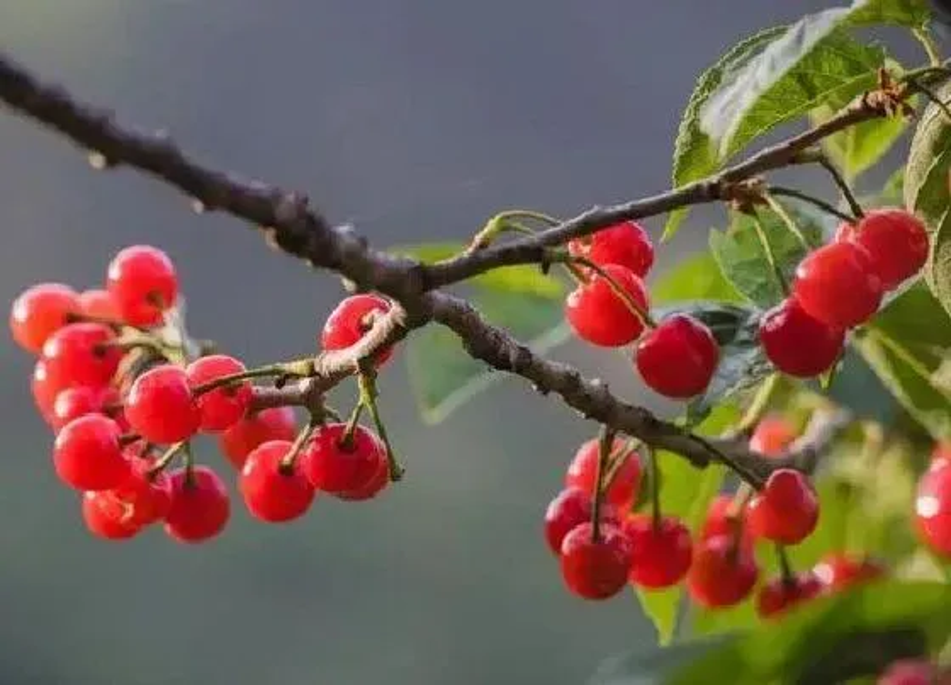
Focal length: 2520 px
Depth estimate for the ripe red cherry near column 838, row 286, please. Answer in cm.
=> 42.8 cm
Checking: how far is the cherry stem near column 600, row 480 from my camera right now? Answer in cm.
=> 47.4 cm
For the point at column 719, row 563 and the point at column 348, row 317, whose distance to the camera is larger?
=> the point at column 719, row 563
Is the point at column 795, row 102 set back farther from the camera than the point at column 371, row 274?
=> yep
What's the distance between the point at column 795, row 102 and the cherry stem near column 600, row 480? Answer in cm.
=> 8.3 cm
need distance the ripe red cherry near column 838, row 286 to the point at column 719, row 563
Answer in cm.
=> 12.1 cm
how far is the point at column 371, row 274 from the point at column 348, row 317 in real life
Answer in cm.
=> 6.3 cm
